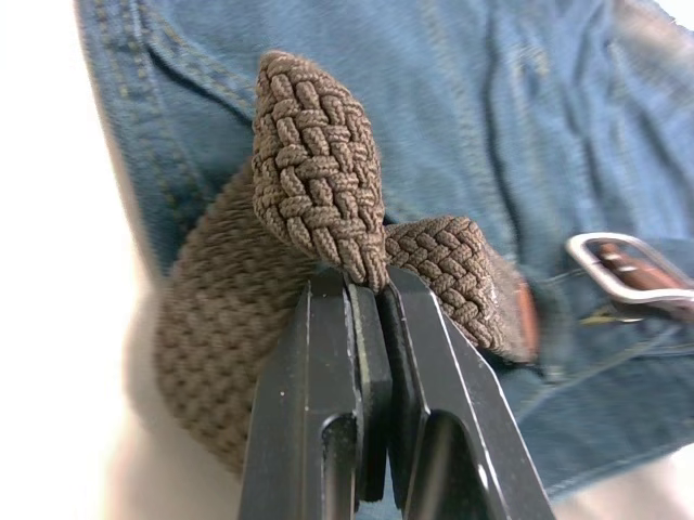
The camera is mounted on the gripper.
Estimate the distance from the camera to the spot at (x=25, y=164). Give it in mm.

98

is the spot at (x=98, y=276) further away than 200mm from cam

No.

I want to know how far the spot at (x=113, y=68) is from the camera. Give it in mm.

115

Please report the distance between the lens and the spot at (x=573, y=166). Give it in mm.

218

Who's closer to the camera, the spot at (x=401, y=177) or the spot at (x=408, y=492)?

spot at (x=408, y=492)

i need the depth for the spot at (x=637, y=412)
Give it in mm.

160

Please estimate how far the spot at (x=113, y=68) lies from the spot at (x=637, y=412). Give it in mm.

213

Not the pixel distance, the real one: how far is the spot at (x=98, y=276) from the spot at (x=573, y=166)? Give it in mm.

219

